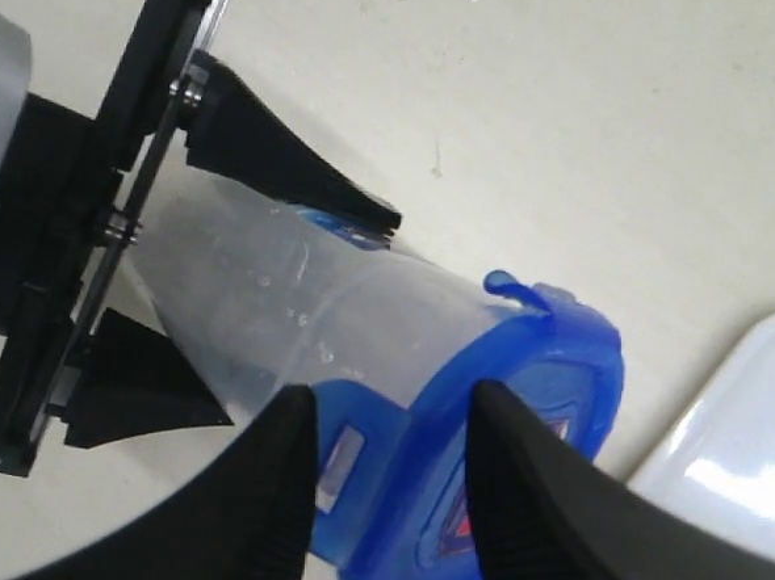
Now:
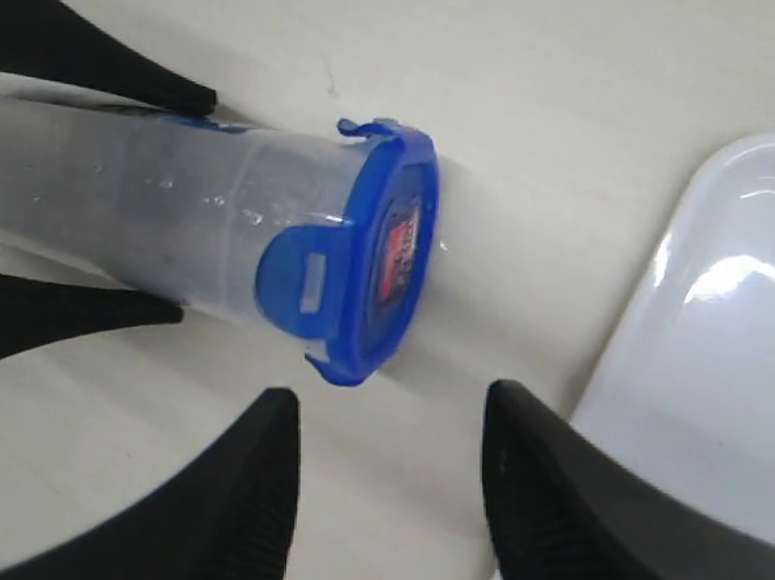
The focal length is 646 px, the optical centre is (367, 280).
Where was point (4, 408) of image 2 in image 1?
hidden
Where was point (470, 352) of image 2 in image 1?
hidden
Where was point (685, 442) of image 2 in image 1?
hidden
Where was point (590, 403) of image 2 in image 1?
hidden
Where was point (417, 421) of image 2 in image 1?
hidden
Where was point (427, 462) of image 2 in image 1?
hidden
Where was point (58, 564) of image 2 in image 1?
on the gripper
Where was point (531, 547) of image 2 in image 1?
on the gripper
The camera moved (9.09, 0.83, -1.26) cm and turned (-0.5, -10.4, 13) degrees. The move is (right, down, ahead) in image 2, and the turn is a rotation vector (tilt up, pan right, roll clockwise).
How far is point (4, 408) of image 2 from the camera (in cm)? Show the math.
Same point in image 1: hidden, so can't triangulate
Depth by eye ≈ 31.6 cm
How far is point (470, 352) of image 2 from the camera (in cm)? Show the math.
Same point in image 1: hidden, so can't triangulate
Depth by eye ≈ 26.6 cm
